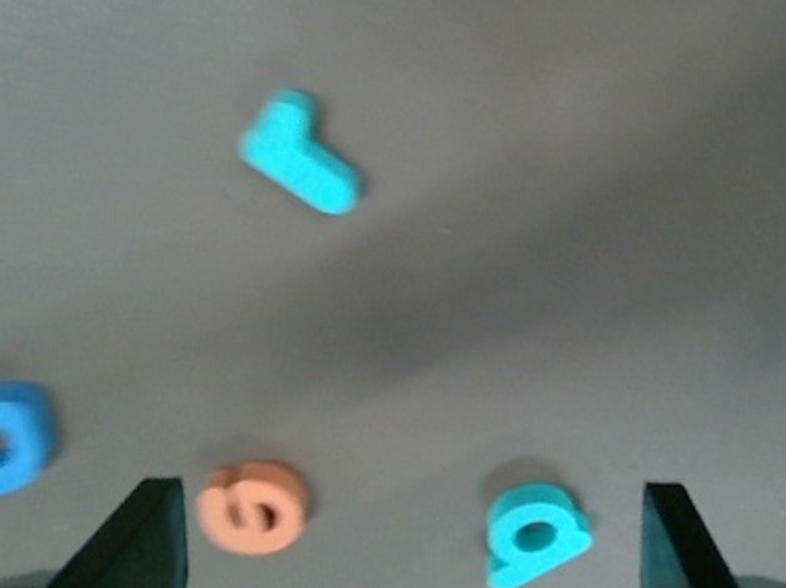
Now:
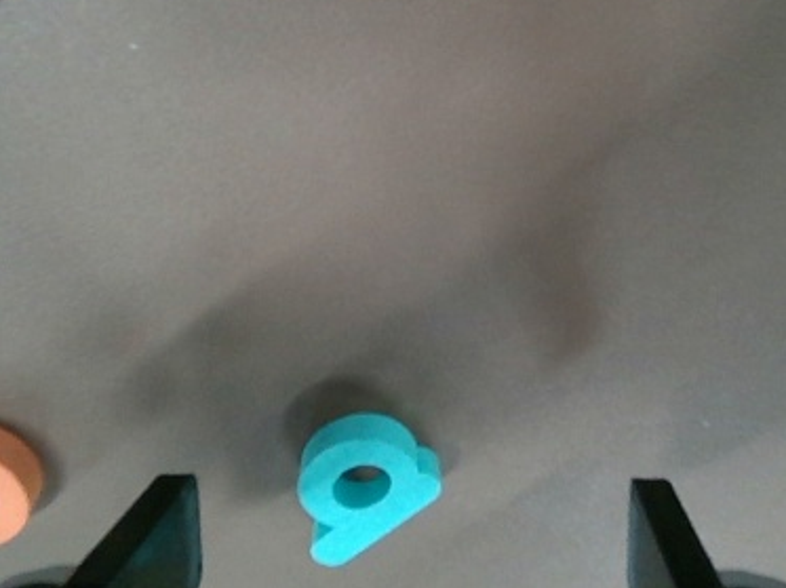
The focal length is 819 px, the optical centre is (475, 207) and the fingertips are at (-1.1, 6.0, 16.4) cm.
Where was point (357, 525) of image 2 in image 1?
[526, 563]
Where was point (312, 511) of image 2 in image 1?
[496, 551]
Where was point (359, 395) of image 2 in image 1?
[538, 469]
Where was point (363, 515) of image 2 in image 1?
[532, 556]
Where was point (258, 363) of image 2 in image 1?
[473, 441]
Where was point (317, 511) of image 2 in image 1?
[499, 551]
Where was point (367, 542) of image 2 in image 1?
[533, 575]
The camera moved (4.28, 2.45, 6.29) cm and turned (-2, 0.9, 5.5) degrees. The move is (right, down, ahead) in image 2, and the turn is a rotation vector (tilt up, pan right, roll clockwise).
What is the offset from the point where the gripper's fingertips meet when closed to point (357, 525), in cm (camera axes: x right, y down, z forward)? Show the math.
In image 1: (526, 563)
Lens distortion: small
With the camera's turn undone = (526, 563) rotated by (2, -0.9, -5.5) degrees = (544, 523)
Parallax in x = 544 - 357 = 187 px
Pixels from centre = 544 - 475 = 69 px
Depth = (focal length * move right - pixels from centre * move ahead) / parallax = (819 * 4.28 - 69 * 6.29) / 187 = (3505.32 - 434.01) / 187 = 3071.31 / 187 = 16.4 cm
Right of the camera = (x - centre x) * depth / focal length = (357 - 475) * 16.4 / 819 = -2.4 cm
Down from the camera = (y - centre y) * depth / focal length = (525 - 207) * 16.4 / 819 = 6.4 cm
Offset = (right, down, depth) - fingertips = (-2.4, 6.4, 16.4) - (-1.1, 6.0, 16.4) = (-1.3, 0.4, 0.0) cm
Between the fingers? yes
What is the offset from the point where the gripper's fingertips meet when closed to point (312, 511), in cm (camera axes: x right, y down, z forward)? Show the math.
In image 1: (496, 551)
Lens distortion: small
With the camera's turn undone = (496, 551) rotated by (2, -0.9, -5.5) degrees = (514, 515)
Parallax in x = 514 - 312 = 202 px
Pixels from centre = 514 - 475 = 39 px
Depth = (focal length * move right - pixels from centre * move ahead) / parallax = (819 * 4.28 - 39 * 6.29) / 202 = (3505.32 - 245.31) / 202 = 3260.01 / 202 = 16.1 cm
Right of the camera = (x - centre x) * depth / focal length = (312 - 475) * 16.1 / 819 = -3.2 cm
Down from the camera = (y - centre y) * depth / focal length = (511 - 207) * 16.1 / 819 = 6.0 cm
Offset = (right, down, depth) - fingertips = (-3.2, 6.0, 16.1) - (-1.1, 6.0, 16.4) = (-2.1, 0.0, -0.3) cm
Between the fingers? maybe
